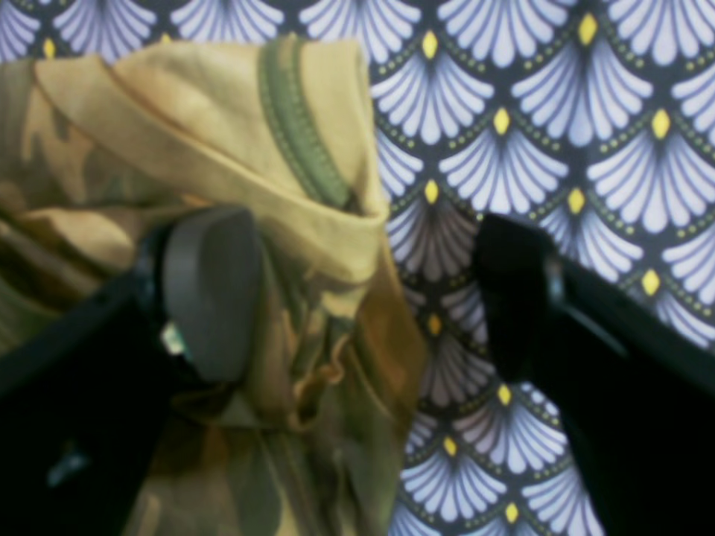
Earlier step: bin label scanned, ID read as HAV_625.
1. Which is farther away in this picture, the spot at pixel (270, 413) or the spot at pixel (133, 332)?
the spot at pixel (270, 413)
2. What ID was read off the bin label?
HAV_625
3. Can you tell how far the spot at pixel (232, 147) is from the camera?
approx. 4.1 inches
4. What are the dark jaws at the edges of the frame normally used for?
Gripping and picking up objects
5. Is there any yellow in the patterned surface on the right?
Yes, small yellow diamonds
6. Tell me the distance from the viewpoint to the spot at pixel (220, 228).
approx. 3.0 inches
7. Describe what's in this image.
Dark gripper fingers are positioned over a folded camouflage fabric item lying on a dark surface with a white scallop-fan pattern.
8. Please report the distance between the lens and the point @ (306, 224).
approx. 4.0 inches
